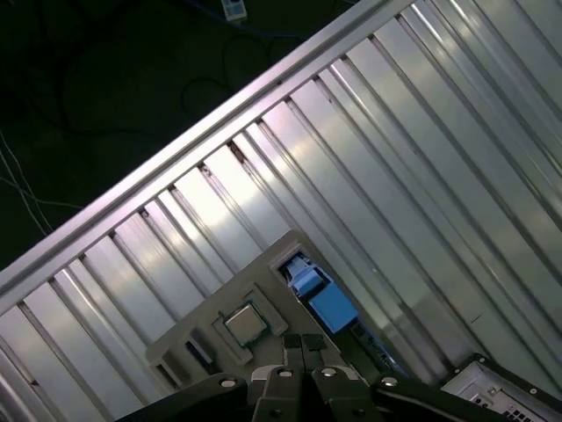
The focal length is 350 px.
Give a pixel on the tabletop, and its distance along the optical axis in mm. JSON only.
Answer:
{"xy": [421, 158], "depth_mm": 391}

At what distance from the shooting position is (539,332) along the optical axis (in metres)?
0.39

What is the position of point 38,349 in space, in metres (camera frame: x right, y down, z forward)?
(-0.255, 0.142, 0.365)

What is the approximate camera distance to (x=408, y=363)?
0.38m

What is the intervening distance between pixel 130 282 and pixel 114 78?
42.13 inches

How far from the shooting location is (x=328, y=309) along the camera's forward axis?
21.8 cm

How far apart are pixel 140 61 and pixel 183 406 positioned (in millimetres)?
1333

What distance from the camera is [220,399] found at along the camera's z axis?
103 mm

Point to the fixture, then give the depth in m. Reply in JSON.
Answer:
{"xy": [189, 338], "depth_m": 0.340}

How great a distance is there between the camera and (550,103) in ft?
1.30

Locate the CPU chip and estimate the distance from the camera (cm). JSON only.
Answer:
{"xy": [247, 323], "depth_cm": 35.3}

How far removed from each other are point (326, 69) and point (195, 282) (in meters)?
0.28

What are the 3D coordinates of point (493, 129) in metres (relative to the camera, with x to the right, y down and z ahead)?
(0.244, -0.097, 0.394)

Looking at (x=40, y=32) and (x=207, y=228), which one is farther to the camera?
(x=40, y=32)

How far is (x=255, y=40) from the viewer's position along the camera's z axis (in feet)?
4.05

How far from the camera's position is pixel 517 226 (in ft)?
1.30

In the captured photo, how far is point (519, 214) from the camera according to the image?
0.39 m

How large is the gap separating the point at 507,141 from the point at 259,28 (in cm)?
107.6

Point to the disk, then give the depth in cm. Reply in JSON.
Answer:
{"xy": [320, 299], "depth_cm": 21.8}

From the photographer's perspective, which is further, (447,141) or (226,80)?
(226,80)
